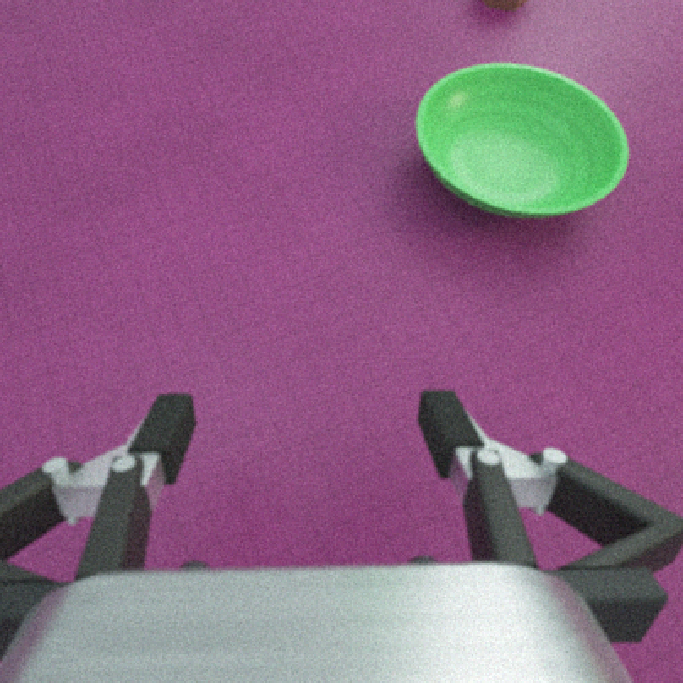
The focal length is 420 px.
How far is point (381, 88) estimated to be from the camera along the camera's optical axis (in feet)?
0.873

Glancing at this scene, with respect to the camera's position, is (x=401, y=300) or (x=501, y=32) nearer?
(x=401, y=300)

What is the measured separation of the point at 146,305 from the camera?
0.193 m

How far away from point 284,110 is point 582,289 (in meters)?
0.191

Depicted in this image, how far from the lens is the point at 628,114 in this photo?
10.57 inches

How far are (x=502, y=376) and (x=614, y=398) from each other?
0.157 feet

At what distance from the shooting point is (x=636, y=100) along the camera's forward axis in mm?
274

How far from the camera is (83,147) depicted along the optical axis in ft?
0.760

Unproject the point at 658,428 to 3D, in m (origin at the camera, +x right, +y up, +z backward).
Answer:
(0.132, -0.037, -0.185)

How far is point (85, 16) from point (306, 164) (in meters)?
0.199

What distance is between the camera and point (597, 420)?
0.185 m

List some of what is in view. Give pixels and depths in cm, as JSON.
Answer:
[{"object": "bowl", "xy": [521, 141], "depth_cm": 24.8}]

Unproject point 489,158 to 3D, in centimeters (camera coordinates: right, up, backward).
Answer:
(7.9, 9.9, -24.1)

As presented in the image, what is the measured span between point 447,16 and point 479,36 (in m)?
0.028

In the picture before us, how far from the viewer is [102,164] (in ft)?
0.746

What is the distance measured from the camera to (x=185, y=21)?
0.932ft
